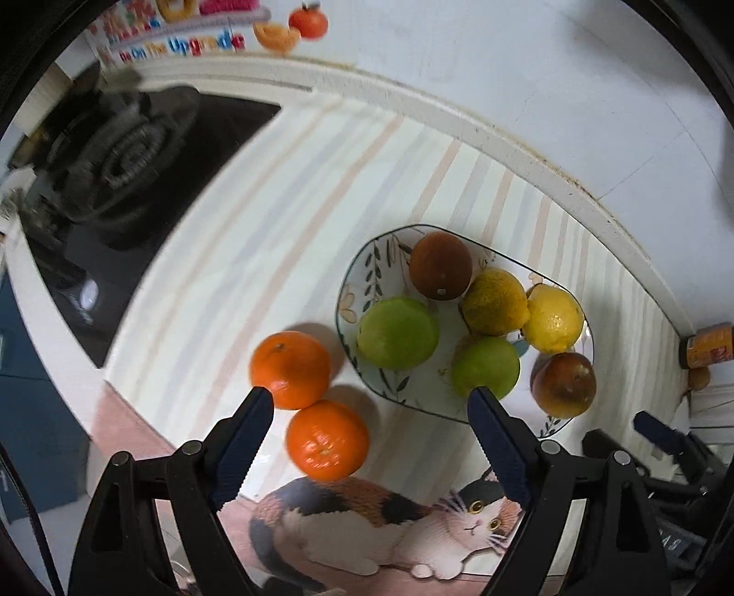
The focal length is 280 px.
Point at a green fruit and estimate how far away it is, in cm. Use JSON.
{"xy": [396, 333], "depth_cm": 18.8}
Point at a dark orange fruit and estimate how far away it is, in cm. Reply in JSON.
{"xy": [439, 267], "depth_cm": 20.6}
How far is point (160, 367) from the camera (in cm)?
21.8
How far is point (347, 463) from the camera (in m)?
0.18
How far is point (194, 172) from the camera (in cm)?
26.1
